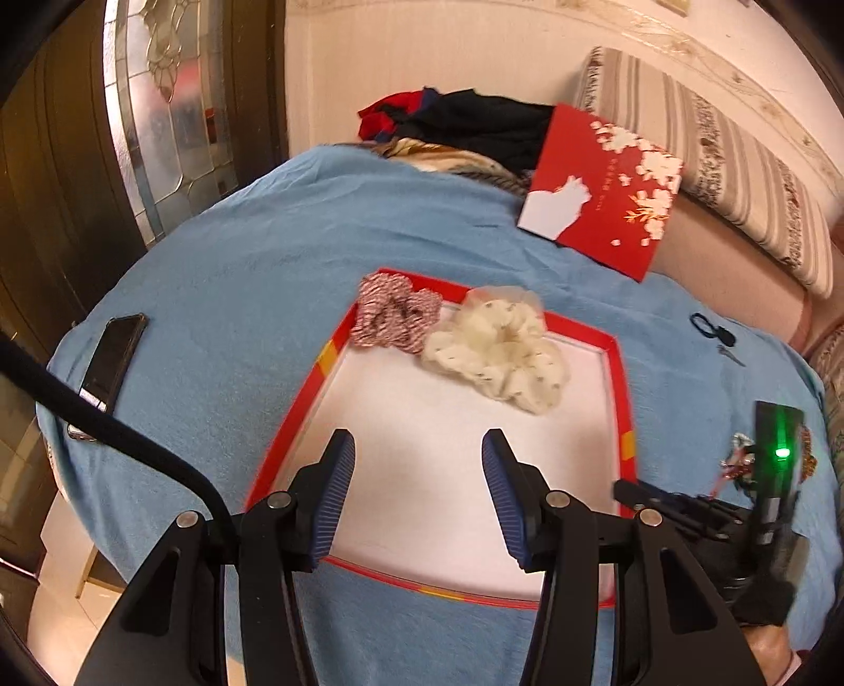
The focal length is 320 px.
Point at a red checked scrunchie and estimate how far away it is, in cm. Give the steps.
Position in the image: (393, 317)
Opposite edges: (354, 306), (439, 320)
Apparent size = √((439 - 354)² + (320 - 306)²) = 86 px
Real size ≈ 7.2 cm
Depth = focal length × real size / apparent size = 320 × 7.2 / 86 = 26.8 cm
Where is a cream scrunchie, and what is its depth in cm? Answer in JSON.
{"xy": [496, 354], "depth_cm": 25.2}
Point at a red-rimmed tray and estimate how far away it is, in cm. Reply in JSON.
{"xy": [620, 391], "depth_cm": 26.3}
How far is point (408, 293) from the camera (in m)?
0.283
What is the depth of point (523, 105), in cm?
56.5
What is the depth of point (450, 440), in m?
0.232
